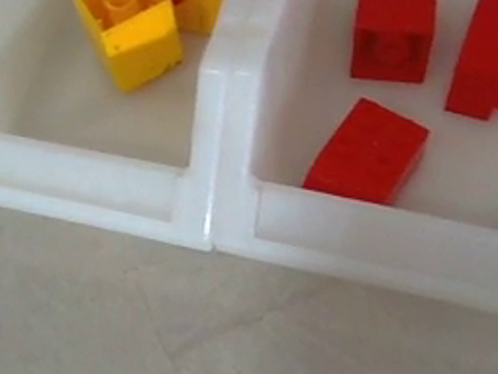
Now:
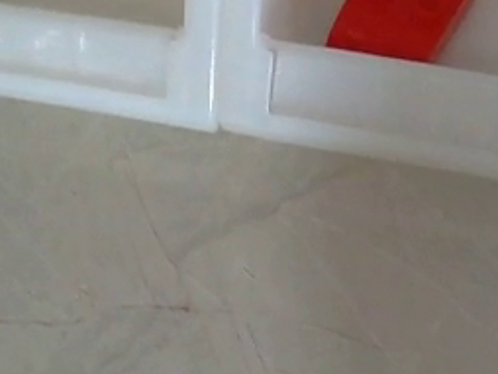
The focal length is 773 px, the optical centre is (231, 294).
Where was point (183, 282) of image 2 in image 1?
out of view
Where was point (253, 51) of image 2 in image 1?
[244, 189]
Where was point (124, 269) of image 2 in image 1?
[128, 362]
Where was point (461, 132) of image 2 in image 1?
[409, 258]
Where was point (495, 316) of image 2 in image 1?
out of view
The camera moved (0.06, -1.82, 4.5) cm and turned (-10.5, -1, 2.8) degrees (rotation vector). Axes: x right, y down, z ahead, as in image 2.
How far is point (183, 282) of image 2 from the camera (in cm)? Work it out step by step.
Same point in image 1: out of view, so can't triangulate
Estimated depth ≈ 25.0 cm
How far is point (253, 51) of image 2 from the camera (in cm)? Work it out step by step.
Same point in image 1: (244, 189)
Lens distortion: small
With the camera's turn undone = (244, 189) rotated by (10.5, 1, -2.8) degrees = (249, 38)
Shift in y = 38 − 51 = -13 px
Pixels from centre = 38 − 294 = -256 px
Depth = (focal length × move down − pixels from centre × move ahead) / shift = (773 × (-1.82) − (-256) × 4.5) / (-13) = (-1406.86 − (-1152)) / (-13) = -254.86 / (-13) = 19.6 cm
